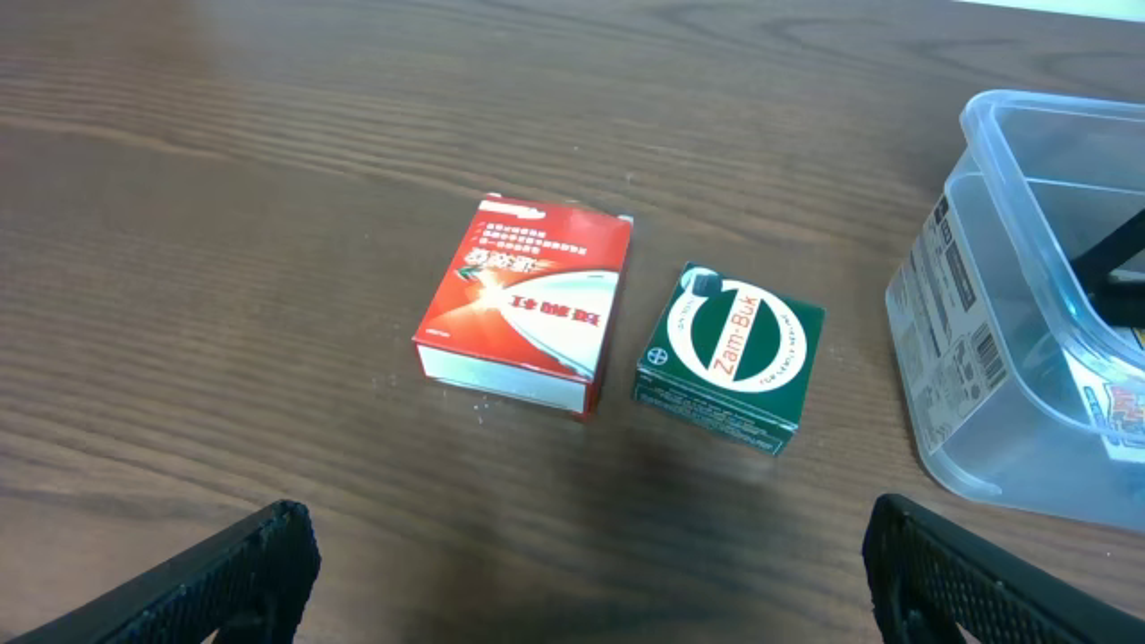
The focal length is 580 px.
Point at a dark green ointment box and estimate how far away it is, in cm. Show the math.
Position in the image: (729, 351)
Opposite edges: (658, 327), (807, 386)
Span in the image = sqrt((807 - 658)^2 + (386 - 327)^2) = 160 px
True span: about 6.1 cm
Depth = focal length * true span / span in the image = 580 * 6.1 / 160 = 22.1 cm
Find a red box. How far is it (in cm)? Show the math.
Position in the image: (510, 337)
Opposite edges: (444, 278), (610, 318)
Span in the image = sqrt((610 - 444)^2 + (318 - 278)^2) = 171 px
True span: about 6.9 cm
Depth = focal length * true span / span in the image = 580 * 6.9 / 171 = 23.4 cm
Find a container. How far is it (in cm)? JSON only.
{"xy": [1024, 372], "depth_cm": 16.8}
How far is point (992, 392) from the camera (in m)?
0.17
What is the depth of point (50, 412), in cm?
22.6
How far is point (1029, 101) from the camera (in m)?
0.21
